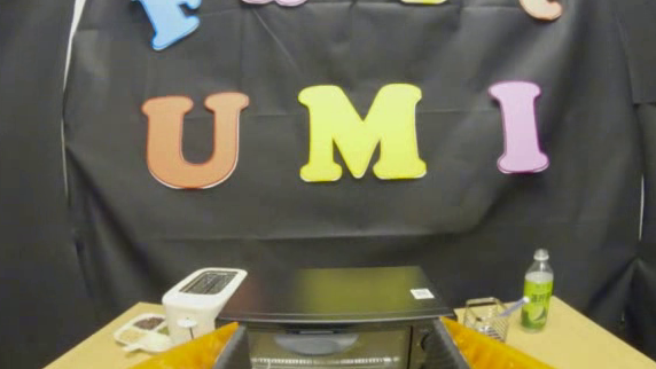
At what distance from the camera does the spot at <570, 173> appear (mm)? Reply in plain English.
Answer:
The spot at <570, 173> has a depth from the camera of 1041 mm.
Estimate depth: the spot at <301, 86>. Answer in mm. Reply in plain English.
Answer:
From the lens, the spot at <301, 86> is about 1134 mm away.
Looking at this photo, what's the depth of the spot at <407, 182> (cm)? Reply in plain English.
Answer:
Relative to the camera, the spot at <407, 182> sits at a depth of 108.1 cm.
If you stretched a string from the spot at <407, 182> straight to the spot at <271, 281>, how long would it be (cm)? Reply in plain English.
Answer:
A string stretched from the spot at <407, 182> to the spot at <271, 281> would measure 56.6 cm.
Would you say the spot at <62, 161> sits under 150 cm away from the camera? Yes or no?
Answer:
yes
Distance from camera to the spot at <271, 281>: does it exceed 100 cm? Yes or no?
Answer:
no
